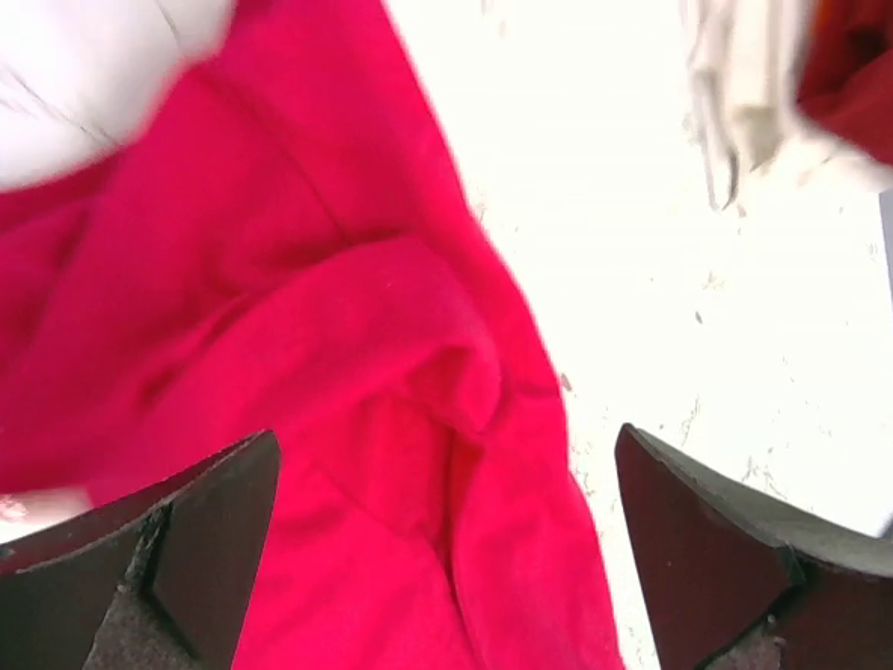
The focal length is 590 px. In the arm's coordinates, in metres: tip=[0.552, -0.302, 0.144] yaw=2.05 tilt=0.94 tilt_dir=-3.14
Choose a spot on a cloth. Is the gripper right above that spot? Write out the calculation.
Cloth: at (279, 264)
Going straight down, the gripper lands at: (293, 390)
Gap right in the image ~ -0.009 m
Gap up in the image ~ 0.052 m
Image right, in the arm's axes = (cos(yaw), sin(yaw)) = (cos(2.05), sin(2.05)) = (-0.461, 0.887)
Image up, in the arm's axes = (-sin(yaw), cos(yaw)) = (-0.887, -0.461)
Move = gap right * image right + gap up * image up = -0.009 * (-0.461, 0.887) + 0.052 * (-0.887, -0.461) = (-0.042, -0.032) m
New position = tip + move = (0.552, -0.302) + (-0.042, -0.032) = (0.510, -0.334) m
Length of the move = sqrt((-0.042)**2 + (-0.032)**2) = 0.053 m
Lined up (within 0.02 m)? 0.053 >= 0.02, so no
